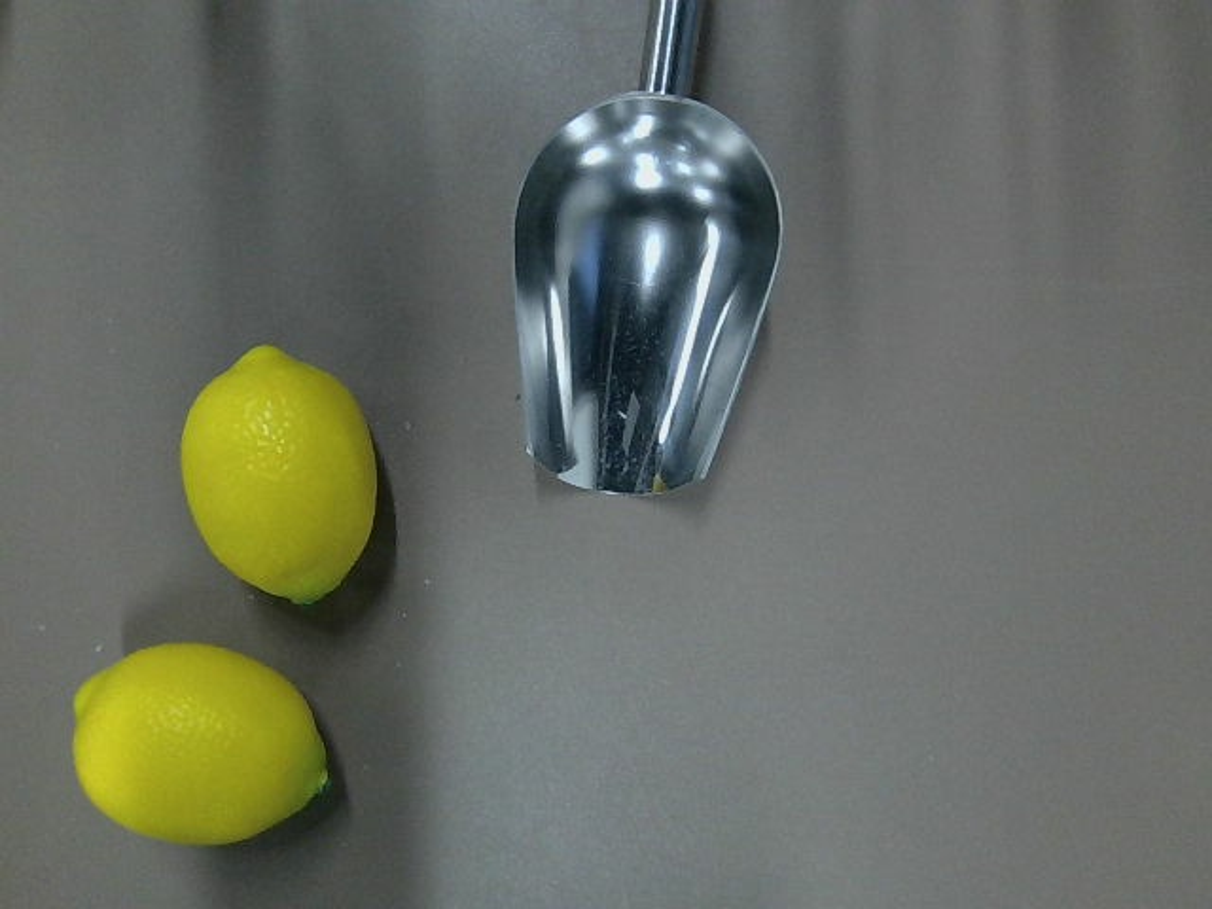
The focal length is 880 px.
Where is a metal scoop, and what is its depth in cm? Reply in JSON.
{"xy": [650, 226], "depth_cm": 32.1}
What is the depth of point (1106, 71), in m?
0.359
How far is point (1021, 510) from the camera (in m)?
0.366
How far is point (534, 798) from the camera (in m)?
0.365
